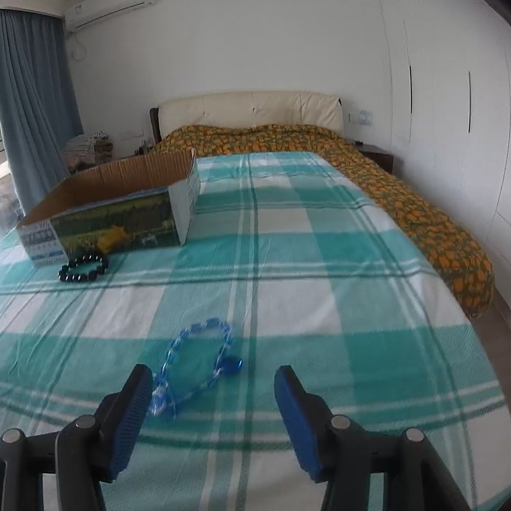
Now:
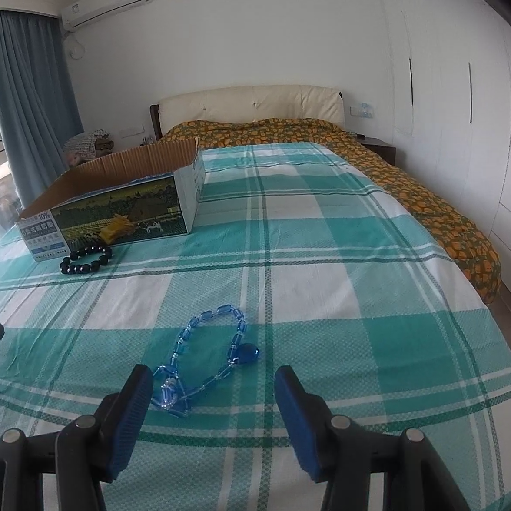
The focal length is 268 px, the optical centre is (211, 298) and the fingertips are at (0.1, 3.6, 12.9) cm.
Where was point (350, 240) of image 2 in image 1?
[337, 255]
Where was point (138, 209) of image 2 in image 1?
[134, 221]
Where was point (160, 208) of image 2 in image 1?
[155, 221]
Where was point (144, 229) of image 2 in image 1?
[139, 241]
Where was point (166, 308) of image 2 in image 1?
[158, 320]
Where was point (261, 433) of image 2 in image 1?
[241, 437]
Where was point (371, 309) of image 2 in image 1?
[352, 325]
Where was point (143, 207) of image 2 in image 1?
[138, 220]
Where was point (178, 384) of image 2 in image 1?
[167, 391]
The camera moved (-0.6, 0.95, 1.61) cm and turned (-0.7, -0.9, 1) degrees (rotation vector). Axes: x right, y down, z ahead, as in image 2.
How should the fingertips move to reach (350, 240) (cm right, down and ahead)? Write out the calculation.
Match in image 1: (337, 255)
Lens distortion: too large to triangulate
Depth ≈ 27.2 cm
Right of the camera ≈ 15.9 cm
Down from the camera ≈ -6.7 cm
From the fingertips = (right, down, depth) − fingertips = (15.9, -6.7, 27.2) − (0.1, 3.6, 12.9) = (15.8, -10.3, 14.3) cm
Would the fingertips close on that exact spot? no
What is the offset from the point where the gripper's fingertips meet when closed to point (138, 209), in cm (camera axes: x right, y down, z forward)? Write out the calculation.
Match in image 1: (134, 221)
Lens distortion: too large to triangulate
Depth ≈ 31.0 cm
Right of the camera ≈ -9.1 cm
Down from the camera ≈ -11.1 cm
From the fingertips = (right, down, depth) − fingertips = (-9.1, -11.1, 31.0) − (0.1, 3.6, 12.9) = (-9.2, -14.7, 18.1) cm
Would the fingertips close on that exact spot? no
